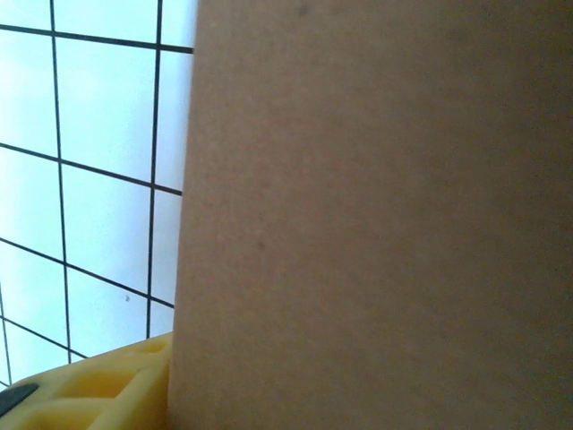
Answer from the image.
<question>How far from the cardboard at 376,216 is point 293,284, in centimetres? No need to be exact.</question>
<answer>2 cm</answer>
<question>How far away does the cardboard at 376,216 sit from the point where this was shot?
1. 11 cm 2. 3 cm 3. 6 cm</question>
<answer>3.</answer>
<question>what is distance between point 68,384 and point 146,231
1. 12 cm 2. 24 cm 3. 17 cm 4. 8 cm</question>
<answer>2.</answer>
